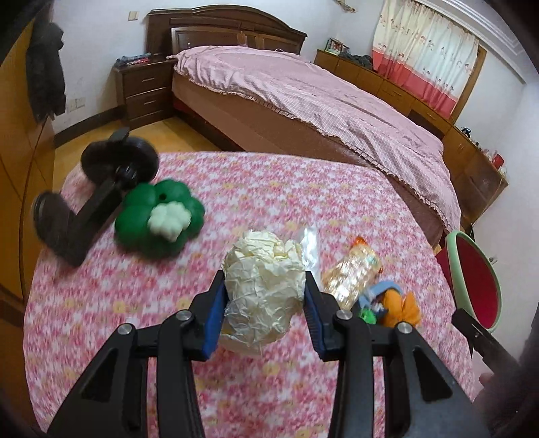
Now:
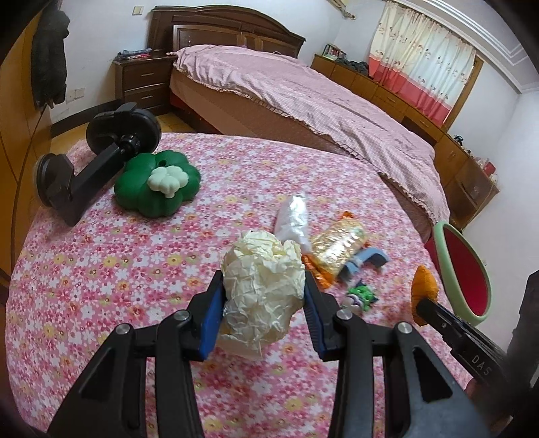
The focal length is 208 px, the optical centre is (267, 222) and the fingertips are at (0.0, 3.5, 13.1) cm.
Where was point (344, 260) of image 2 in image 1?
[356, 295]
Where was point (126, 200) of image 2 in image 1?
[129, 241]
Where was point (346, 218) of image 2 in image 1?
[359, 245]
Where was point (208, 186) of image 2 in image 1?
[213, 217]
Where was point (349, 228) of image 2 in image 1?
[362, 258]
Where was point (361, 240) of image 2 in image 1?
[374, 269]
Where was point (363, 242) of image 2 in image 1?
[376, 271]
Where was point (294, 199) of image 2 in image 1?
[305, 234]
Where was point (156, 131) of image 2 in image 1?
[153, 158]
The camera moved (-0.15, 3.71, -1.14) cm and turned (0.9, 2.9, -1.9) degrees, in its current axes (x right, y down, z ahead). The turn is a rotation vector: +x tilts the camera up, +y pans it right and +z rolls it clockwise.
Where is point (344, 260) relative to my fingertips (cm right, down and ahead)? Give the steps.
In image 1: (356, 295)
Lens distortion: too large to triangulate
Depth by eye ≈ 18.7 cm
Right of the camera ≈ 7.4 cm
Down from the camera ≈ 3.6 cm
Offset = (right, down, depth) - fingertips = (7.4, 3.6, 18.7) - (0.0, 3.5, 13.1) = (7.4, 0.1, 5.6) cm
Between the fingers? no
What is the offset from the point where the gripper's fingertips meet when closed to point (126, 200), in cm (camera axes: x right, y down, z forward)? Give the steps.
In image 1: (129, 241)
Lens distortion: too large to triangulate
Depth by eye ≈ 16.6 cm
Right of the camera ≈ -13.5 cm
Down from the camera ≈ -2.2 cm
Offset = (right, down, depth) - fingertips = (-13.5, -2.2, 16.6) - (0.0, 3.5, 13.1) = (-13.5, -5.7, 3.5) cm
Between the fingers? no
